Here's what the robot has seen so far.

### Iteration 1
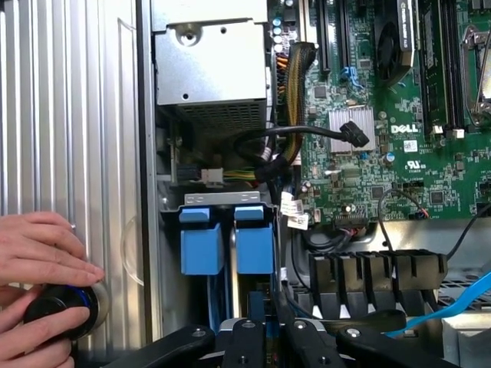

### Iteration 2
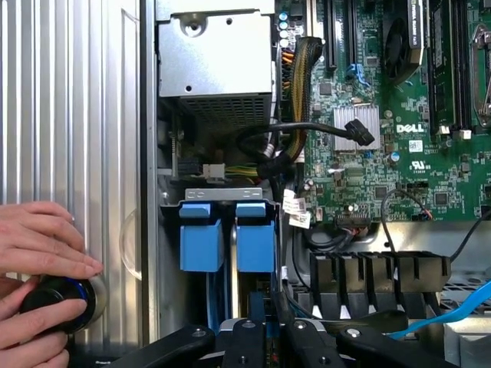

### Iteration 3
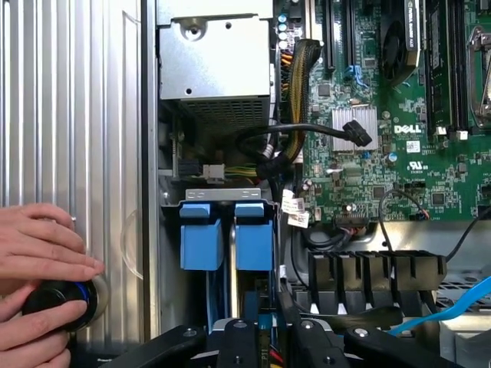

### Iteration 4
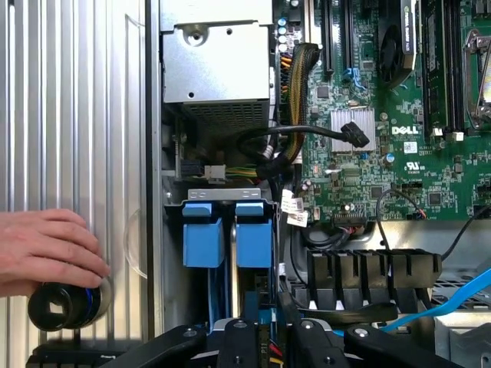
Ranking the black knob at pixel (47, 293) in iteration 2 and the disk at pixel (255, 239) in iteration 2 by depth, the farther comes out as the black knob.
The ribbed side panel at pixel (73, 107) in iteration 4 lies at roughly 362 mm from the camera.
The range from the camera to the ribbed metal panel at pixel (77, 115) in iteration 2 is 350 mm.
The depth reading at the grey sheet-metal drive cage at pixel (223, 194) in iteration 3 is 177 mm.
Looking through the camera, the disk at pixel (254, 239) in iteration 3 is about 176 mm away.
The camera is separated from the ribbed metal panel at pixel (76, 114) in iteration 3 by 354 mm.
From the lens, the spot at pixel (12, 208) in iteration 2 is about 284 mm away.
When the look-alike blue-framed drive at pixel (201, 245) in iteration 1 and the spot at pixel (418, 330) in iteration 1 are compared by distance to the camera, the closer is the look-alike blue-framed drive at pixel (201, 245) in iteration 1.
